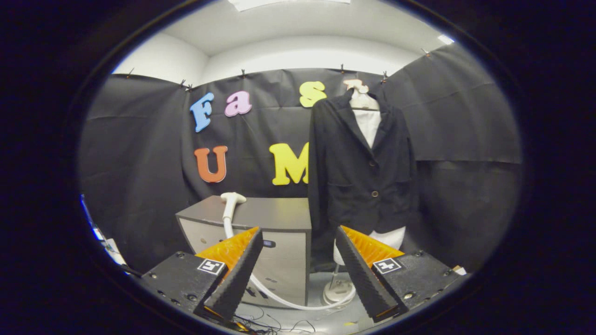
[INFO] distance camera to the spot at pixel column 179, row 143 (cm): 94
[INFO] the spot at pixel column 317, row 151 distance from viewpoint (cm): 56
[INFO] real distance the spot at pixel column 393, row 77 to the spot at pixel column 179, row 143 (cm): 185
[INFO] the spot at pixel column 291, row 203 camera range (cm): 68
[INFO] closest between the spot at pixel column 362, row 78 and the spot at pixel column 380, row 141: spot at pixel column 380, row 141
[INFO] the spot at pixel column 393, row 77 depth (cm): 76
[INFO] 3D dist the spot at pixel column 317, row 151 to the spot at pixel column 291, row 203 (cm): 30
[INFO] the spot at pixel column 380, row 141 ↔ the spot at pixel column 253, row 164 distance (cm): 81
